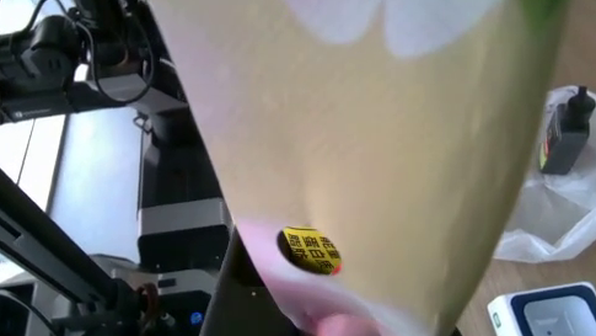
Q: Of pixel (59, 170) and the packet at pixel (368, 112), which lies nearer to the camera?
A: packet at pixel (368, 112)
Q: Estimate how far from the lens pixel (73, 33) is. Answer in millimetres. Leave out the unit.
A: 545
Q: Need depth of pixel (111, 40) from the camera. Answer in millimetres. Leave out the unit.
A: 560
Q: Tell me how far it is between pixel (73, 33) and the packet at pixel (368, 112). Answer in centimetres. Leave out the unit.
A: 62.1
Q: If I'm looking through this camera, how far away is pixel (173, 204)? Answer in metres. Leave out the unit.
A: 0.674
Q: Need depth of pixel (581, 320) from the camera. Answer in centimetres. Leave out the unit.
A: 48.5
